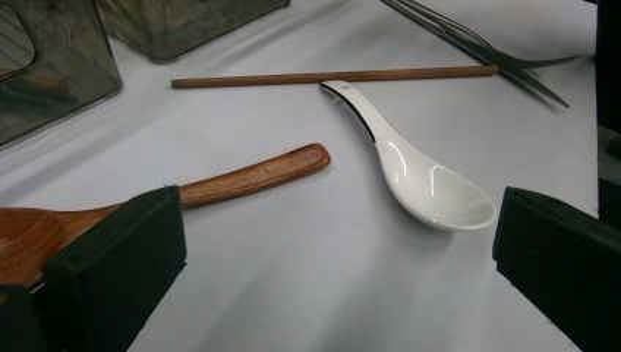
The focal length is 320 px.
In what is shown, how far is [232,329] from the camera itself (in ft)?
0.373

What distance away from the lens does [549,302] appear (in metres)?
0.063

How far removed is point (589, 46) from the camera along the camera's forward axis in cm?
32.9

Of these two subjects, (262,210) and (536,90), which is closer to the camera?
(262,210)

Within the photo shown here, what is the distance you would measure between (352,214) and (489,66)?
19.7 centimetres

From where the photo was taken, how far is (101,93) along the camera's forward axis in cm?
17.5

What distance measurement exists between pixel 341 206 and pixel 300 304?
2.02 inches

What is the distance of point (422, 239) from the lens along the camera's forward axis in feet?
0.490

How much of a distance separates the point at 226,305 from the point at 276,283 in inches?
0.80

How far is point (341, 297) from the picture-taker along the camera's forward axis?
12.7 cm

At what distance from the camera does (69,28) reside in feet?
0.478

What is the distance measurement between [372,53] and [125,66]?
178 mm

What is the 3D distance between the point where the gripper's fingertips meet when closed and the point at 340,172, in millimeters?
57

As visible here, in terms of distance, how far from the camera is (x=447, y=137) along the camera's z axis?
0.658ft

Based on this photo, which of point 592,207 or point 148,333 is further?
point 592,207

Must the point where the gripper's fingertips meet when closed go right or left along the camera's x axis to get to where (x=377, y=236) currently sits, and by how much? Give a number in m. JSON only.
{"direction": "right", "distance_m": 0.021}

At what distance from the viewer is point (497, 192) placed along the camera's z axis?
17.6 centimetres

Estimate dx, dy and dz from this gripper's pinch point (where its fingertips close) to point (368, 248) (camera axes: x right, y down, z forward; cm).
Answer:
(1.6, 2.6, 3.0)

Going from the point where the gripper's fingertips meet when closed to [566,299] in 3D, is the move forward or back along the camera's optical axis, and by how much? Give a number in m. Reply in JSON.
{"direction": "back", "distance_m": 0.053}

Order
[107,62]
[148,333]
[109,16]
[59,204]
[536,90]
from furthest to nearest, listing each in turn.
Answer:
[536,90] > [109,16] > [107,62] > [59,204] > [148,333]

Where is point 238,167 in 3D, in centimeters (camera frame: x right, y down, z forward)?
(-3.6, -0.4, 16.1)

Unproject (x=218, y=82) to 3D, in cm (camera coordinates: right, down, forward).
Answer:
(-5.7, -5.8, 19.9)

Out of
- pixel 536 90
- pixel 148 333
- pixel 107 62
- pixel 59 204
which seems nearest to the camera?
pixel 148 333

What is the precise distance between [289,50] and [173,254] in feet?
0.646

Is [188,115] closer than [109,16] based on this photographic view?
Yes

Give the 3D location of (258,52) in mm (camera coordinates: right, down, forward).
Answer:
(-37, -90, 232)

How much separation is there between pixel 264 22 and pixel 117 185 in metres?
0.181
